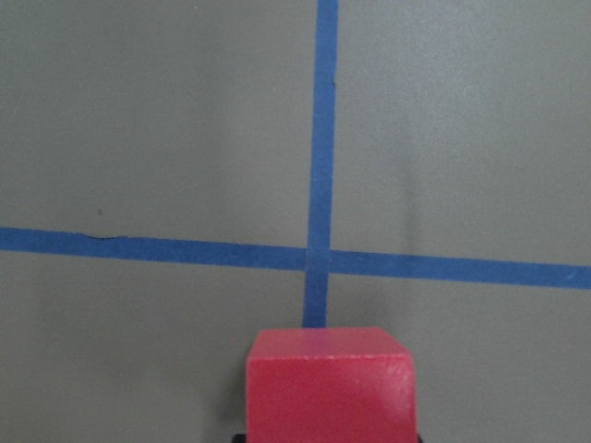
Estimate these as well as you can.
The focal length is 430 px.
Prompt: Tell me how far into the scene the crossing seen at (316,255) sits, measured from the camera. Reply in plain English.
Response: Looking through the camera, the crossing seen at (316,255) is about 0.186 metres away.

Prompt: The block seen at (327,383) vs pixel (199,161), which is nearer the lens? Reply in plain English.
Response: Of the block seen at (327,383) and pixel (199,161), the camera is closer to the block seen at (327,383).

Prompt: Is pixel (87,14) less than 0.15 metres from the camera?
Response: no

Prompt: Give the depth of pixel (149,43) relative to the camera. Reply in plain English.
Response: The distance between the lens and pixel (149,43) is 0.199 metres.

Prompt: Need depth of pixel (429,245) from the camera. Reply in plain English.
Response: The distance from the camera to pixel (429,245) is 0.187 metres.

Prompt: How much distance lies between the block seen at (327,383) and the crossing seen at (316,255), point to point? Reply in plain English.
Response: Going straight from the block seen at (327,383) to the crossing seen at (316,255) covers 0.069 metres.

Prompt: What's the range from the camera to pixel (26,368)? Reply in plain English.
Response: The camera is separated from pixel (26,368) by 0.181 metres.

